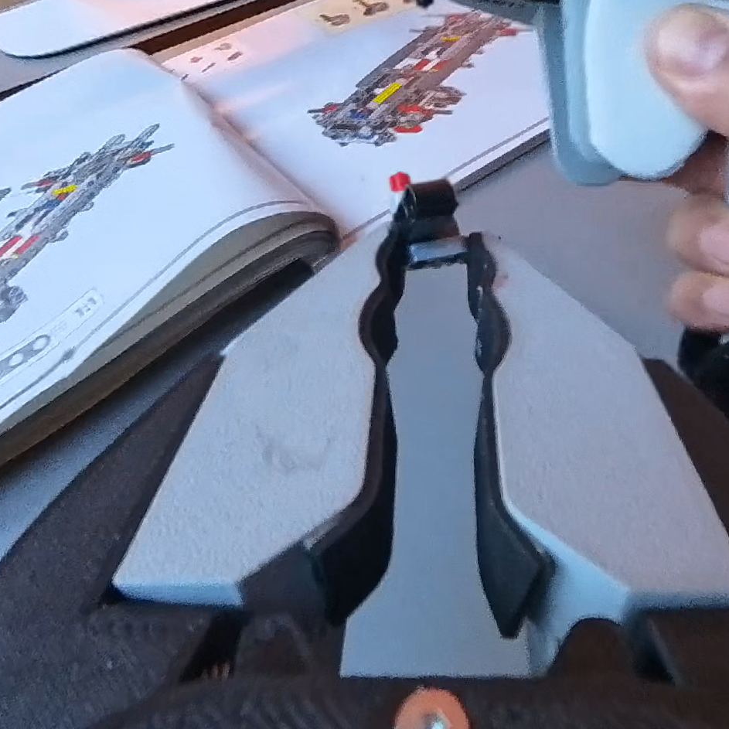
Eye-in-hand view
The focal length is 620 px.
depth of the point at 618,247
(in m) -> 0.241
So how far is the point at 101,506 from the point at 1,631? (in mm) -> 15
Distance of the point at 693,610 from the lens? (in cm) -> 6.2
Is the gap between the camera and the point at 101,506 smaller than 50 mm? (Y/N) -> N.
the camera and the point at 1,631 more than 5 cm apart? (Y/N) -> Y.
